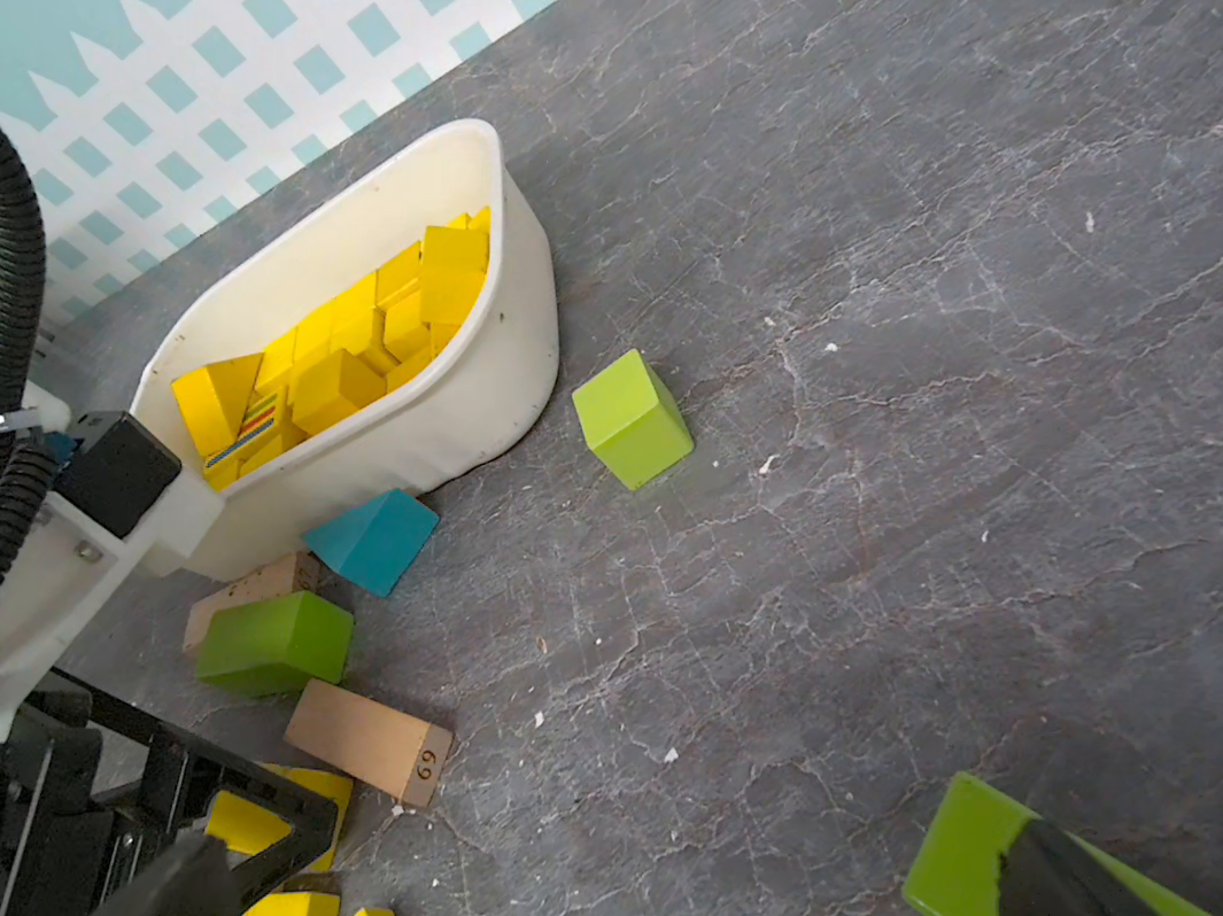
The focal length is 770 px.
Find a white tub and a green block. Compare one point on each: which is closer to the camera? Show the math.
White tub: at (430, 432), depth ≈ 30.9 cm
Green block: at (628, 412), depth ≈ 27.3 cm
Compare the depths: 27.3 < 30.9
Answer: green block
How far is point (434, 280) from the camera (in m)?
0.356
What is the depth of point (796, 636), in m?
0.234
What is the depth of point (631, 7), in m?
0.488
